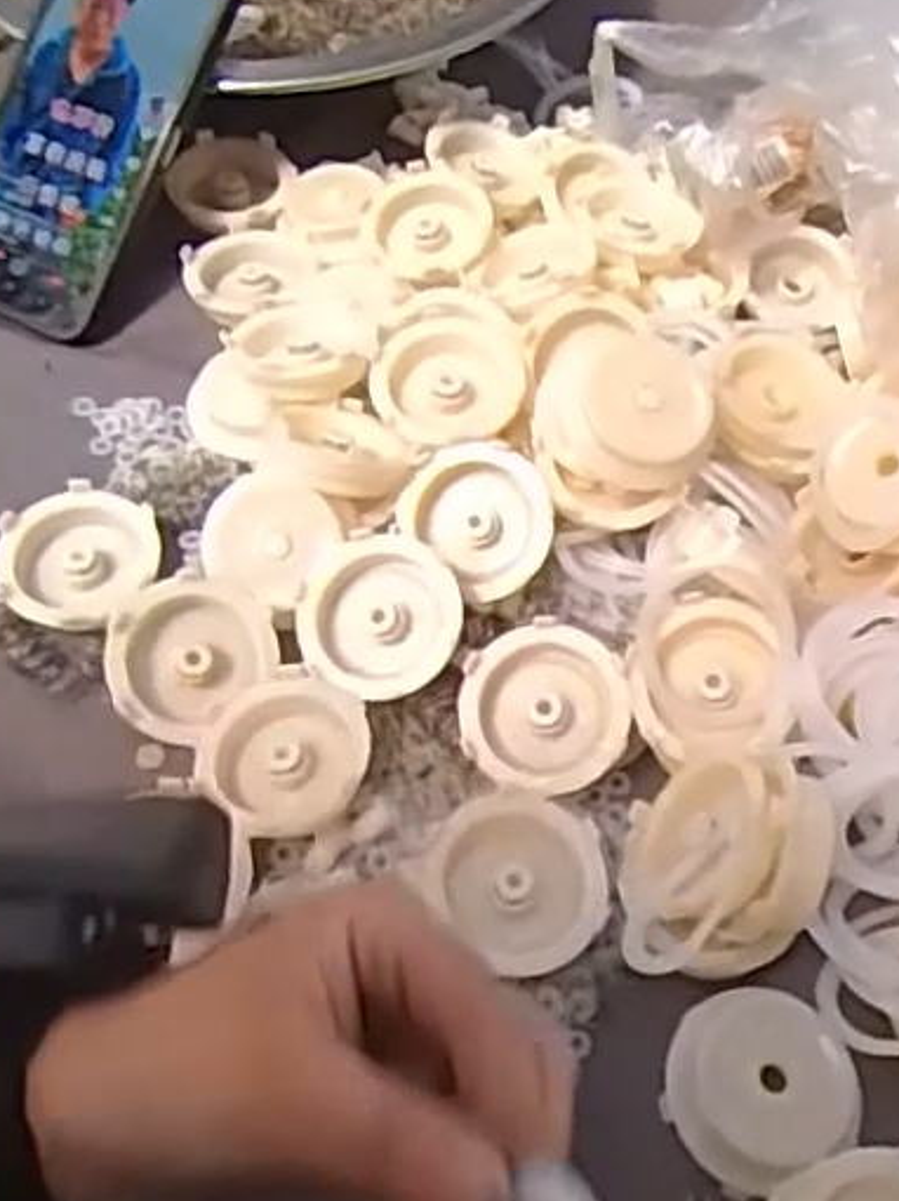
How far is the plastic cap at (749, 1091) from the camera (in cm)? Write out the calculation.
Endpoints: (761, 987), (761, 1198)
Actual size: about 5.9 cm
Apparent size = 1198 - 987 = 211 px
Focal length: about 1310 px
Depth = focal length * actual size / apparent size = 1310 * 5.9 / 211 = 36.6 cm
